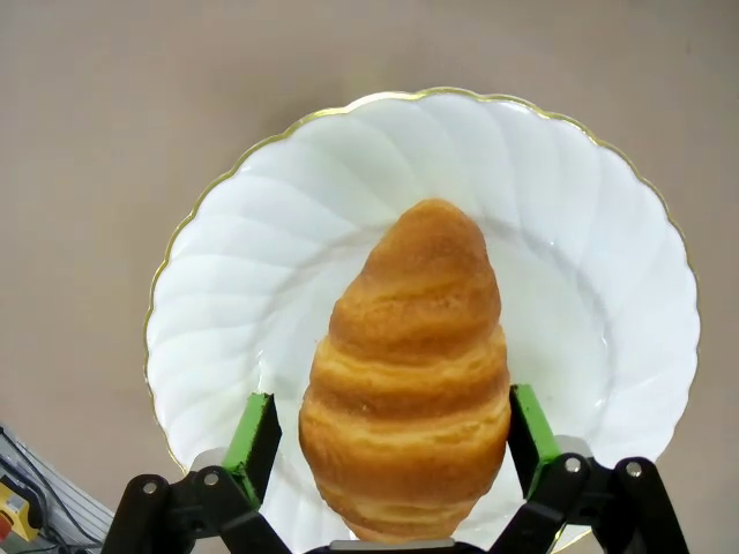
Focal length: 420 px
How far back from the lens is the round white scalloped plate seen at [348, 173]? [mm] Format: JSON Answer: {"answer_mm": 120}
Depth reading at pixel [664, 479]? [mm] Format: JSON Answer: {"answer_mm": 170}
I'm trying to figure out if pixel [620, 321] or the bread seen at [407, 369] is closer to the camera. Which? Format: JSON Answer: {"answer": "bread seen at [407, 369]"}
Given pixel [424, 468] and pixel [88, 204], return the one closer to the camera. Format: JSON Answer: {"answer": "pixel [424, 468]"}
